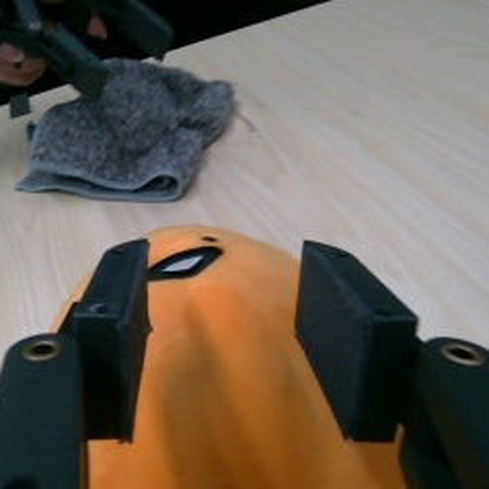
[request] Choose up or down. In the frame, which way is the cloth seen at (118, 144) from the plush seen at (237, 428)?
[A] down
[B] up
[reply] [B]
[request] For the plush seen at (237, 428) to reach the cloth seen at (118, 144), which depth direction relative to the camera is needed: farther or closer?
[A] closer
[B] farther
[reply] [B]
[request] To get to the plush seen at (237, 428), must the cloth seen at (118, 144) move right or left in the picture?
[A] right
[B] left
[reply] [A]
[request] The gripper's maximum opening is 19cm. Is the cloth seen at (118, 144) too wide to go between the fingers?
[A] No
[B] Yes
[reply] [A]
